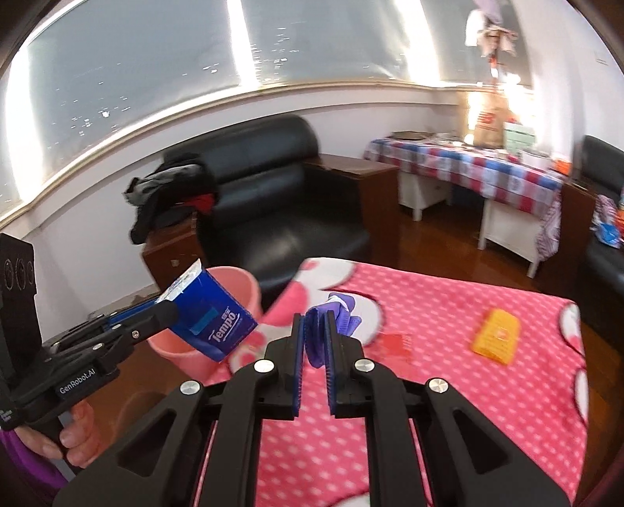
Of the spot at pixel (426, 413) and the spot at pixel (250, 118), which is a longer way from the camera? The spot at pixel (250, 118).
How far is the spot at pixel (229, 224) from where the picture was taken, in cm? 108.4 centimetres.
Which is nearer to us in this shot, the spot at pixel (375, 151) or the spot at pixel (452, 176)? The spot at pixel (452, 176).
For this image, determine the depth of the spot at pixel (140, 261). [cm] 124.2 centimetres.
